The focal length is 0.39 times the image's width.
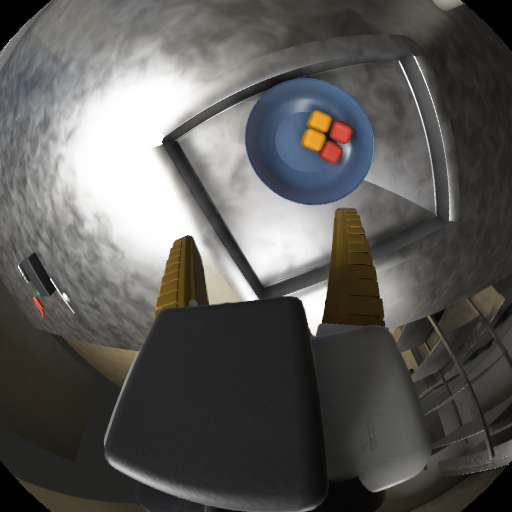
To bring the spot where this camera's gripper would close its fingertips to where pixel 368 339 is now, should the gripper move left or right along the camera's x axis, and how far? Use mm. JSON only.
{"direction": "right", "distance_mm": 22}

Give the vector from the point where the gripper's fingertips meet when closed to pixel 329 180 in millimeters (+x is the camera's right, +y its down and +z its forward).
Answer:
(108, -100, 110)

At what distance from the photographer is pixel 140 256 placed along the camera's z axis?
39.4 cm

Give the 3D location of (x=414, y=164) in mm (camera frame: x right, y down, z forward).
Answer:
(298, -172, 258)

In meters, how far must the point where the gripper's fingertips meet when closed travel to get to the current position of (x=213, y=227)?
0.154

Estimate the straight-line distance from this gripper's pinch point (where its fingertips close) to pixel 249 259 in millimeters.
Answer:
214

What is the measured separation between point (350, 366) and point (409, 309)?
0.631 meters

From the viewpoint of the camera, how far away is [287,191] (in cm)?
27.1

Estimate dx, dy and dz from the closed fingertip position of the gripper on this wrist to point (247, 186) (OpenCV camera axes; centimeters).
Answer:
(-2.1, -9.5, 13.9)

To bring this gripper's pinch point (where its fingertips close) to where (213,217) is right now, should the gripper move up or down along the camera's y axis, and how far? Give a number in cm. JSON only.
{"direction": "up", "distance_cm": 4.4}

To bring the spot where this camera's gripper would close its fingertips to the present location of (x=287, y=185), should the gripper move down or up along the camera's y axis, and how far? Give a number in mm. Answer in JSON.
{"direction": "up", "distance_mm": 87}

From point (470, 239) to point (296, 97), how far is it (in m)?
0.603

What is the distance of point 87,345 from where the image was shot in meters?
2.653

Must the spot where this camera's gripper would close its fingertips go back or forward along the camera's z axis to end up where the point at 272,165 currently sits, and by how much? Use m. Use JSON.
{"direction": "forward", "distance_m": 0.106}

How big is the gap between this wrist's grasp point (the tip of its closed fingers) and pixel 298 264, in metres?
0.229

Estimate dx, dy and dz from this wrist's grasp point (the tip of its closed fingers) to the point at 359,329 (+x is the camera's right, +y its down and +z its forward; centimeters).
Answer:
(2.2, 3.9, -12.1)

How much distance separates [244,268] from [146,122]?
12.76 inches

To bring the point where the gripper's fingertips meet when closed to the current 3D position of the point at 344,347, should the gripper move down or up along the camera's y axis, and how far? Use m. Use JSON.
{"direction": "down", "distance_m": 0.041}

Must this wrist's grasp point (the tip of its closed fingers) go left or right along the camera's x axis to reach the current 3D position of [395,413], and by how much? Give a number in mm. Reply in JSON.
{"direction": "right", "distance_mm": 22}

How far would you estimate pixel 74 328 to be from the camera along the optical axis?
64.0 cm
